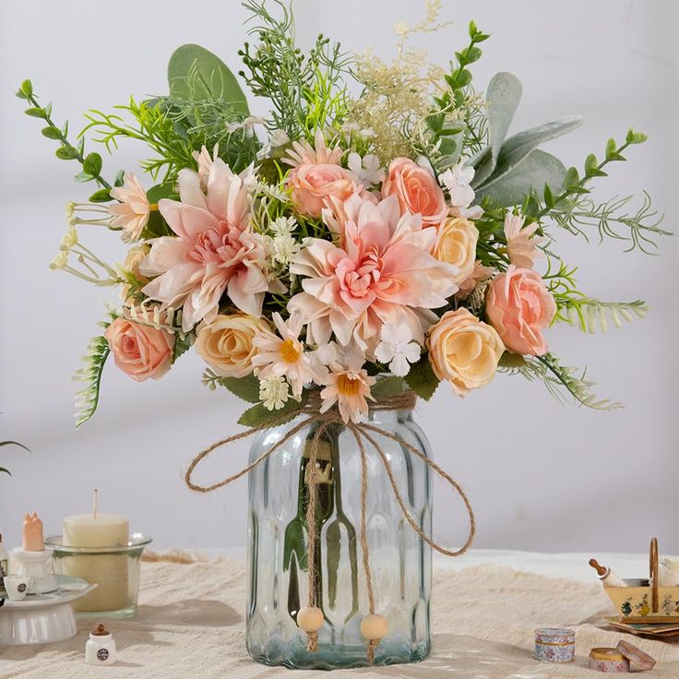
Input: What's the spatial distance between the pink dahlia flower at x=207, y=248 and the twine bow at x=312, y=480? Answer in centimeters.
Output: ~19.7 centimeters
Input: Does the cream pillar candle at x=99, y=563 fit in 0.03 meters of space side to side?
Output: No
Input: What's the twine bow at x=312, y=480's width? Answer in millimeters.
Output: ~207 millimeters
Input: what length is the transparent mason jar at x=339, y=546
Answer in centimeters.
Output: ~20.7 centimeters
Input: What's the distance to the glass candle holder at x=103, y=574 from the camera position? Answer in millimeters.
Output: ~1506 millimeters
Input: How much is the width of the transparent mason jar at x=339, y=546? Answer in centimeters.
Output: ~14.4 centimeters
